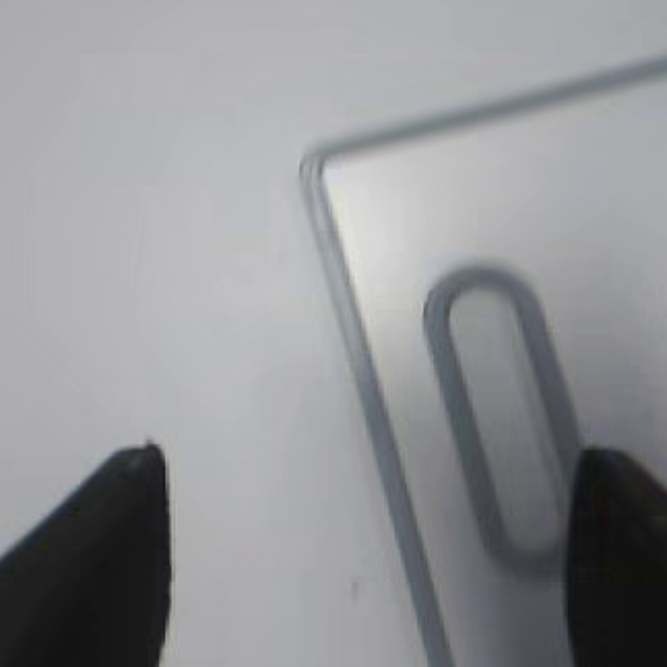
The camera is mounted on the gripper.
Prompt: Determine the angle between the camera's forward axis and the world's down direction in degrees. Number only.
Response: 7

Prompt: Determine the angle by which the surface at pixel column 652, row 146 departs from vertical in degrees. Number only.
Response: 89

